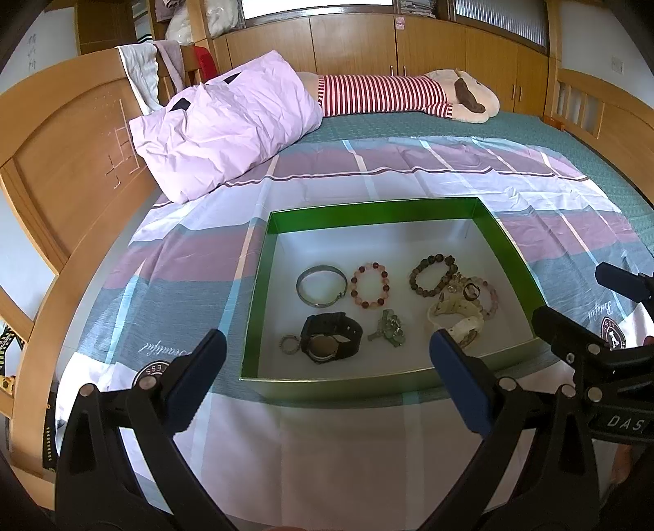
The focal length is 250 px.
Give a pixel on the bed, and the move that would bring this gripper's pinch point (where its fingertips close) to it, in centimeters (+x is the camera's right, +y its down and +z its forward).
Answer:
(408, 171), offset (17.6, -22.4, 36.4)

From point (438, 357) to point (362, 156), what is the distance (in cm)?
55.4

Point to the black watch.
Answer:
(330, 342)

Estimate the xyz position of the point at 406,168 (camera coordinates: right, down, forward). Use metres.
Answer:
(0.174, -0.198, 0.504)

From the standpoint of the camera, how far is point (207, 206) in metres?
0.477

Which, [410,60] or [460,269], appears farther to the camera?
[410,60]

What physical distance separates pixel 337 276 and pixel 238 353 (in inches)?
6.03

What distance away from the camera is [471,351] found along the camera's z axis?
0.737ft

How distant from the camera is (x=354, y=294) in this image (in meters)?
0.294

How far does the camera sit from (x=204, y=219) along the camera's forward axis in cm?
45.1

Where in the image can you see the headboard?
(69, 163)

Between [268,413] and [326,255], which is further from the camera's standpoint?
[326,255]

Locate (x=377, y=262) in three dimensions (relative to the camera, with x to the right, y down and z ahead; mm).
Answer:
(65, 3, 324)

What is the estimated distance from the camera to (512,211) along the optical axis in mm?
374

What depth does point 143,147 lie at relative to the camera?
1.464 feet

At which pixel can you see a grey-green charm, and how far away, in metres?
[390, 332], 0.248 metres

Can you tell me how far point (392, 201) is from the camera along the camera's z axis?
29.7cm

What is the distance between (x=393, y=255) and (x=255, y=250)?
200 mm

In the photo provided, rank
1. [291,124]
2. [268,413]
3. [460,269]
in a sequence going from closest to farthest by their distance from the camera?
[268,413], [460,269], [291,124]

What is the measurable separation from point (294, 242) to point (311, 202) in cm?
13.4

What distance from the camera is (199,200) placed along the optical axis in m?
0.502
